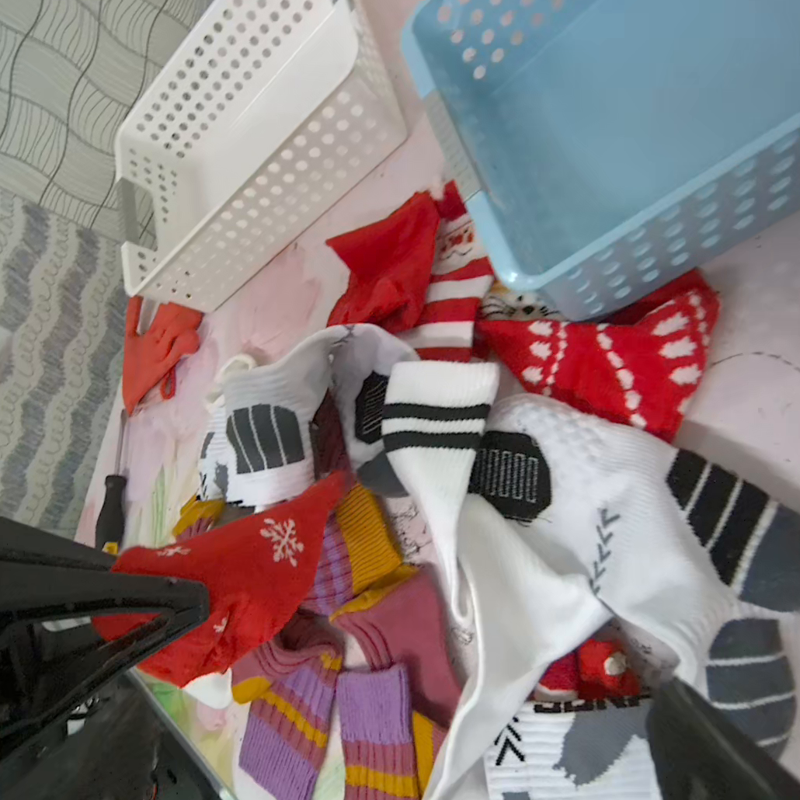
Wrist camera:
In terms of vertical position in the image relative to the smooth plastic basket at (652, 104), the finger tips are further down.
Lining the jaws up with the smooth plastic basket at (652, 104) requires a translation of 5.9 in right and 4.1 in up.
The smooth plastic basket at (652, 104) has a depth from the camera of 12.1 in.
